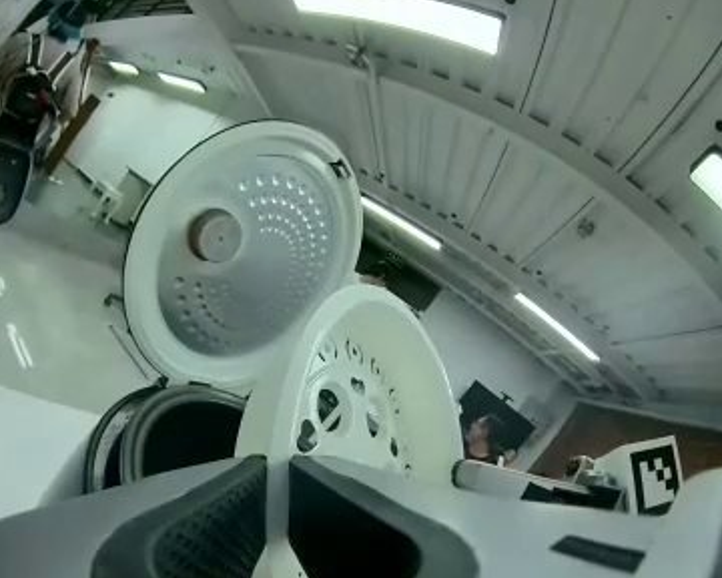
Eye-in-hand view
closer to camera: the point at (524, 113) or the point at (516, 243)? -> The point at (524, 113)
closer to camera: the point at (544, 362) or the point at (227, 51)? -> The point at (227, 51)
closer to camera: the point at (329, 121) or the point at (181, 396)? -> The point at (181, 396)
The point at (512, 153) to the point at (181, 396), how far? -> About 2.7 m
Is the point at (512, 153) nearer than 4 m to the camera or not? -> Yes
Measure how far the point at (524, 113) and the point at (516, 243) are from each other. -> About 1.7 m
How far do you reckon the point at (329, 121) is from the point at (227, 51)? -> About 1.4 m
